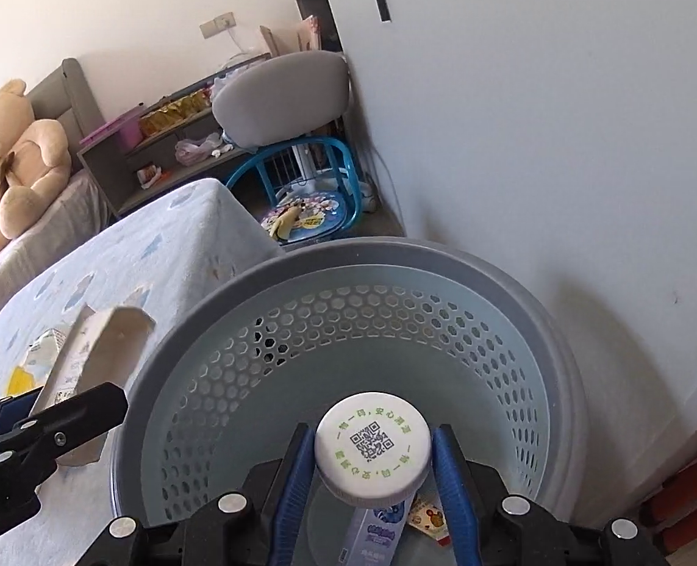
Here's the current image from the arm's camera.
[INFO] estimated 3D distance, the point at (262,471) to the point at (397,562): 29 centimetres.
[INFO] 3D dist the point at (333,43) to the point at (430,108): 122 centimetres.
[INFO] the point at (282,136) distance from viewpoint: 96 centimetres.
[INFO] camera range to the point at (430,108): 44 centimetres.
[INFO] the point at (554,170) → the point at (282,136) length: 86 centimetres.
